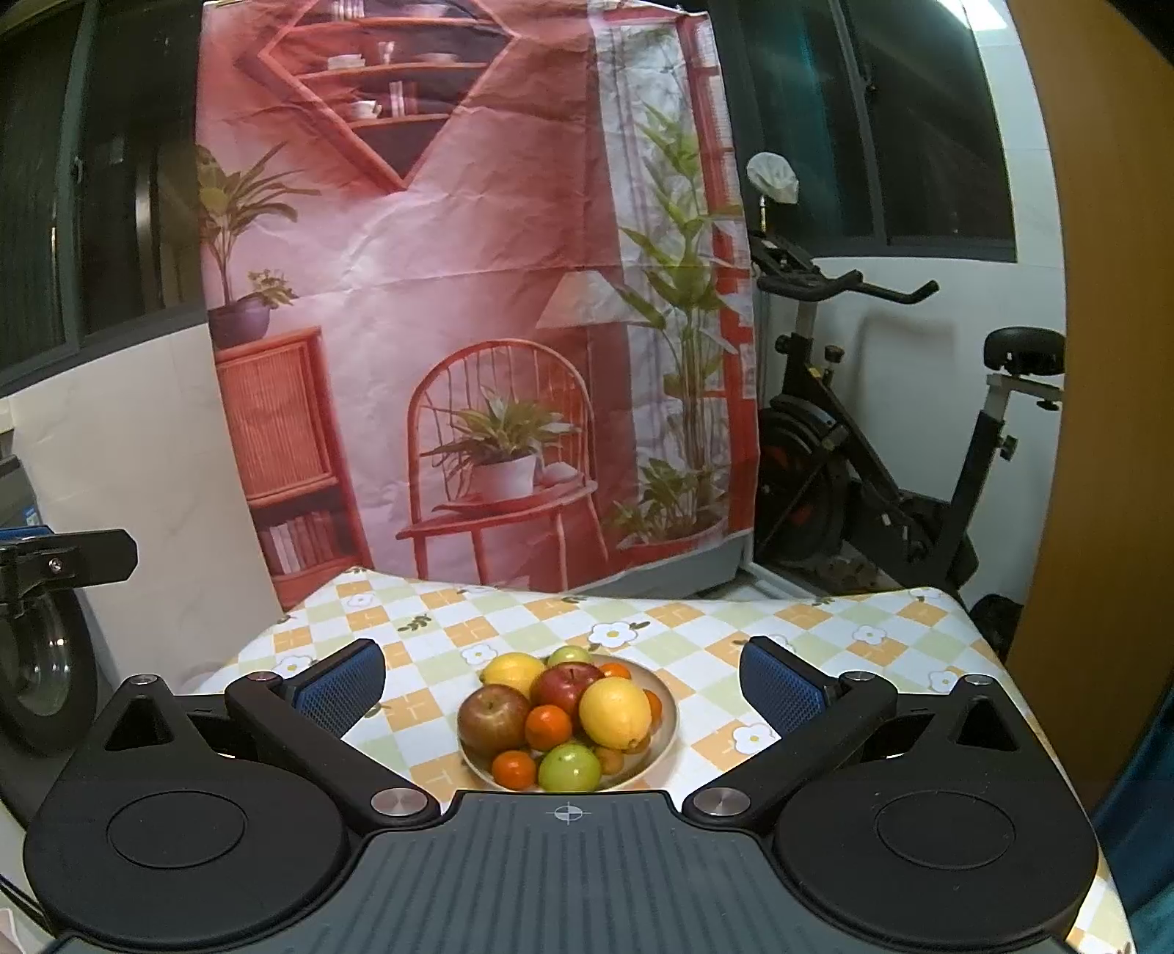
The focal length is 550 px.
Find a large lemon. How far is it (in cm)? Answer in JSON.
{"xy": [613, 707], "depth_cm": 40.6}
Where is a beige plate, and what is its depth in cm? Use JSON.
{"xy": [637, 763], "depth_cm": 42.0}
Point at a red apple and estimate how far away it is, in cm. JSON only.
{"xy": [491, 720], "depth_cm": 42.9}
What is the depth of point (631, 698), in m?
0.411
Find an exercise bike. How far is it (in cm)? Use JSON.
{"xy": [825, 485], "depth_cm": 135.1}
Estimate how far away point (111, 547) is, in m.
0.166
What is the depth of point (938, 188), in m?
1.066
